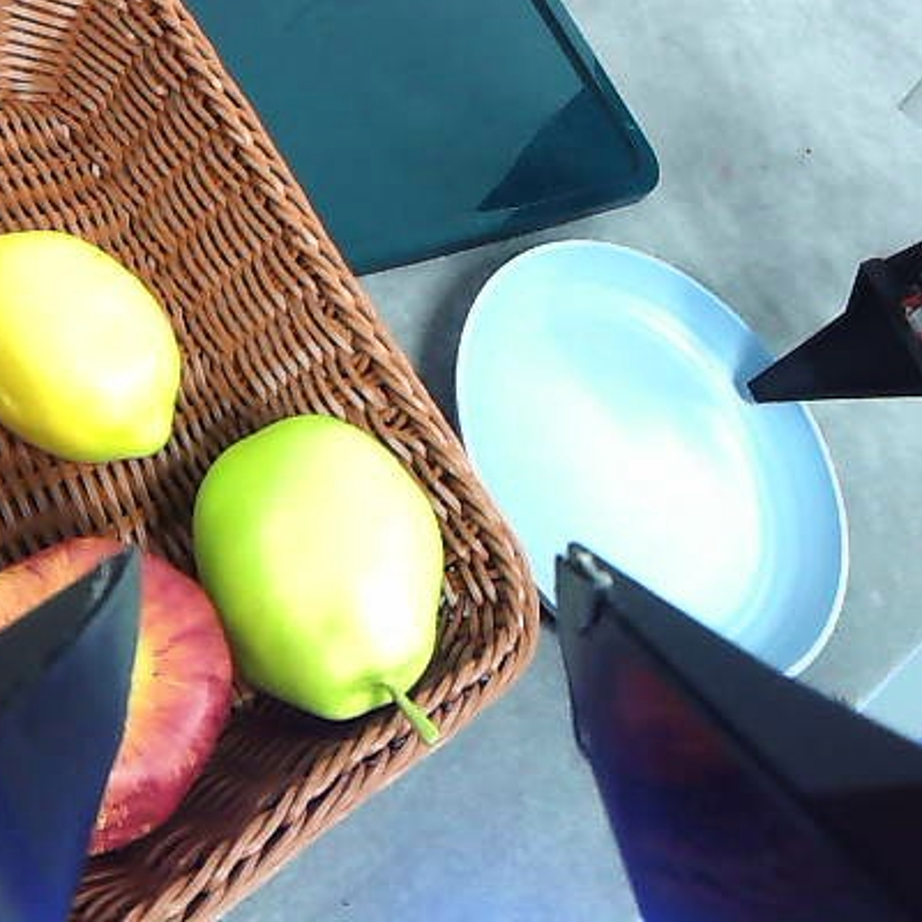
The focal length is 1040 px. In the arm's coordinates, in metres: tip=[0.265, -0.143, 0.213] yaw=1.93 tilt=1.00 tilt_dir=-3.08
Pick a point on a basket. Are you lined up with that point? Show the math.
Basket: at (291, 310)
Going straight down, the gripper lands at: (49, 832)
Offset right in the image ~ 0.048 m
Offset up in the image ~ 0.159 m
Image right, in the arm's axes = (cos(yaw), sin(yaw)) = (cos(1.93), sin(1.93)) = (-0.352, 0.936)
Image up, in the arm's axes = (-sin(yaw), cos(yaw)) = (-0.936, -0.352)
Move = offset right * image right + offset up * image up = 0.048 * (-0.352, 0.936) + 0.159 * (-0.936, -0.352) = (-0.166, -0.011) m
Target = tip + move = (0.265, -0.143) + (-0.166, -0.011) = (0.099, -0.154) m
Length of the move = sqrt((-0.166)**2 + (-0.011)**2) = 0.166 m
Lined up (within 0.02 m)? 0.166 >= 0.02, so no
